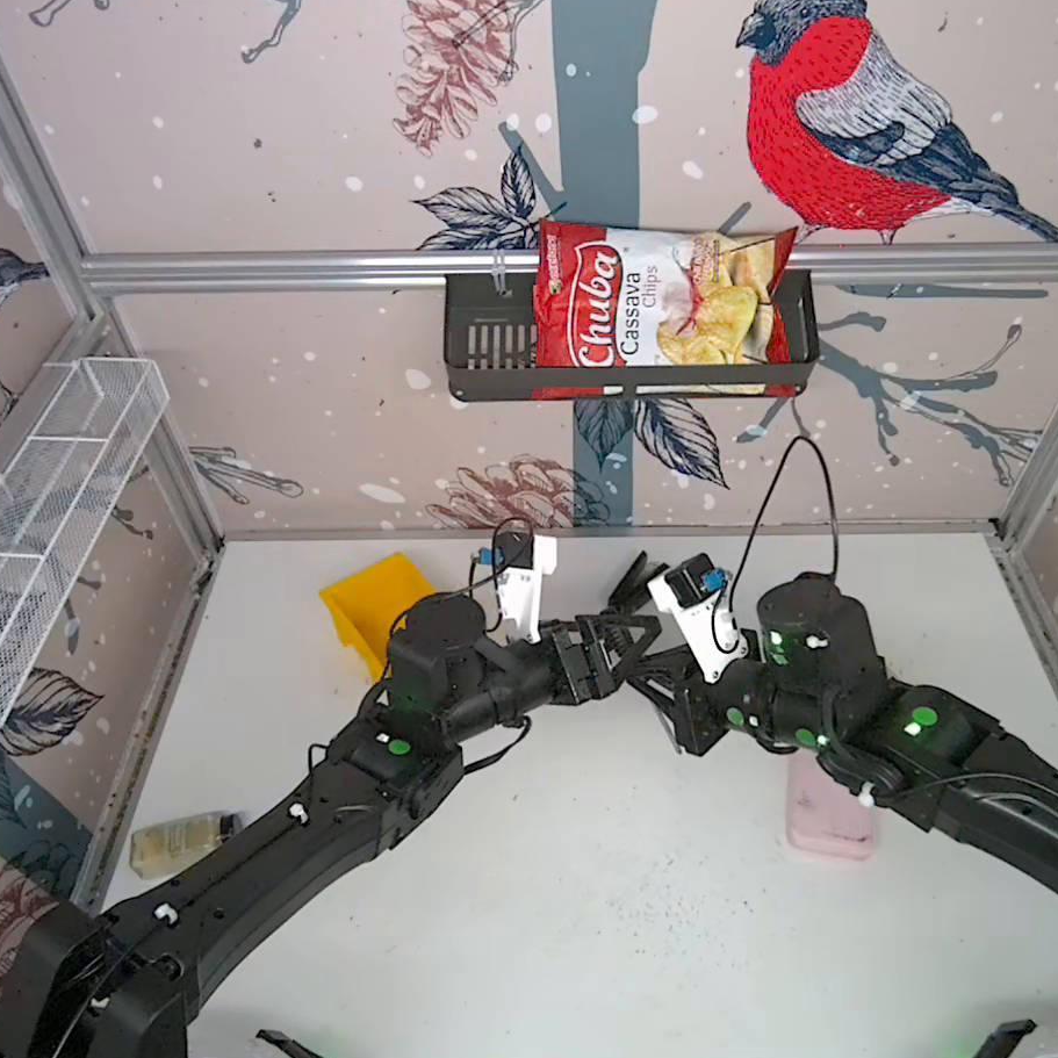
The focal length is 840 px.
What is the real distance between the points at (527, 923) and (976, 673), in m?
0.645
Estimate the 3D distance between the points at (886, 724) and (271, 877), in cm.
39.5
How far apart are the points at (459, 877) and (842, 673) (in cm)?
53.4
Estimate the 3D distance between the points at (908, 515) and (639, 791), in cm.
62.4
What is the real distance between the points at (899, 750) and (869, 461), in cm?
77.2
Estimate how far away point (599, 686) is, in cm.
65.8
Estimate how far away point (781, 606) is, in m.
0.577
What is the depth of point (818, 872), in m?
0.912
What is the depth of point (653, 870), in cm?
90.9
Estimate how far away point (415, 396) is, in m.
1.106
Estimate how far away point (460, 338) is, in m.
0.955
